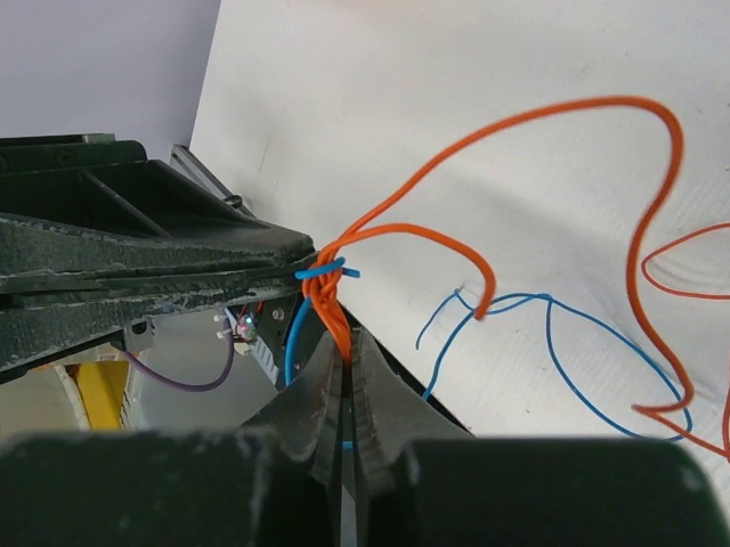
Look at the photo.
Not the pixel distance, the real one: how far is pixel (x=65, y=50) from pixel (x=540, y=284)?
63.6 centimetres
Not the pixel distance, the real one: how far is pixel (x=35, y=47) from pixel (x=238, y=43)?
24.9 centimetres
Not the pixel distance, the real one: how far is pixel (x=236, y=271) from pixel (x=438, y=186)?
25.4 centimetres
